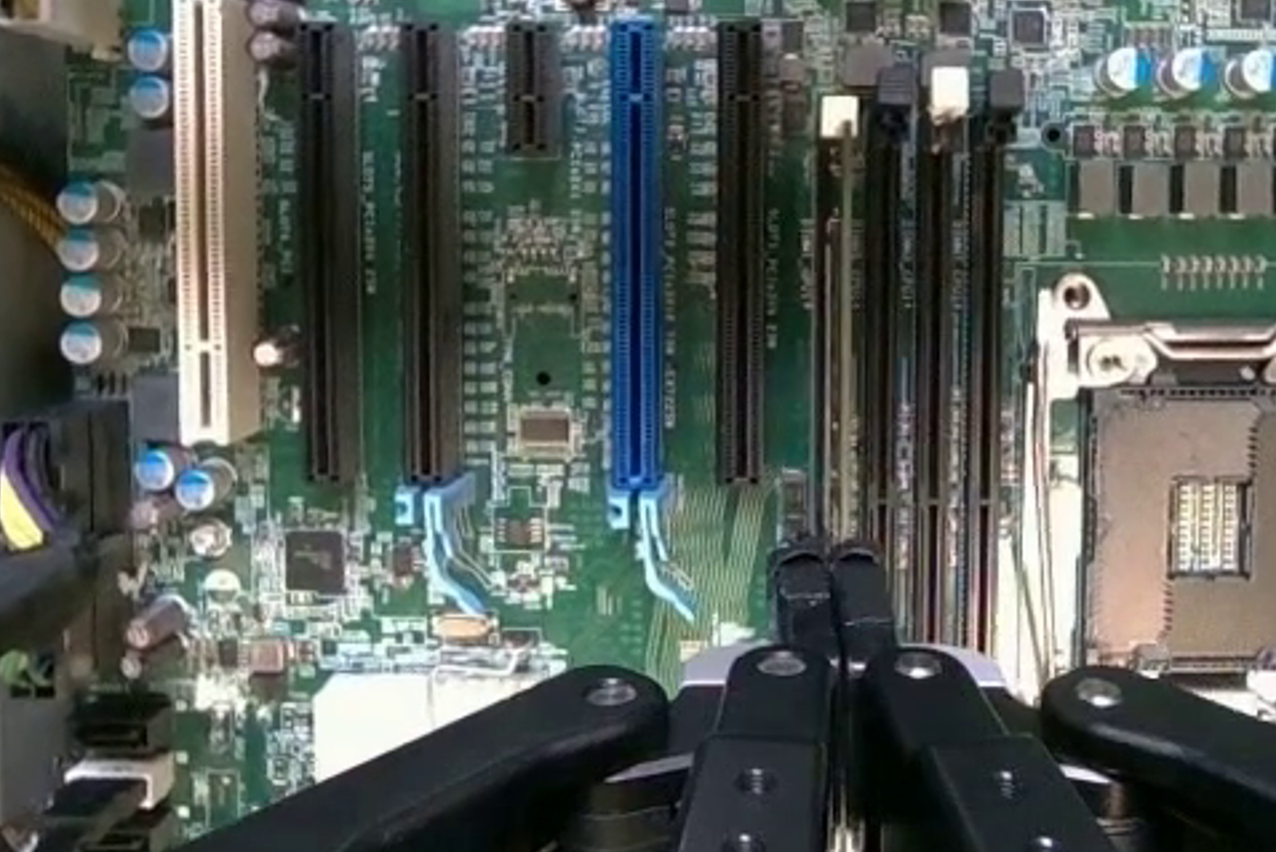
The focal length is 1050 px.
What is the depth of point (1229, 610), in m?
0.212
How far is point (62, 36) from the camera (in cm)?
19.4
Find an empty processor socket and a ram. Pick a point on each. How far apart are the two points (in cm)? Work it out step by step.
Empty processor socket: pixel (1221, 514), depth ≈ 21.3 cm
Ram: pixel (839, 300), depth ≈ 20.9 cm
Gap in the image plane ≈ 8.9 cm
Depth gap = 21.3 - 20.9 = 0.4 cm
Distance = sqrt(gap in the image plane^2 + depth gap^2) = sqrt(8.9^2 + 0.4^2) = 8.9 cm
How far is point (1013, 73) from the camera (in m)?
0.192
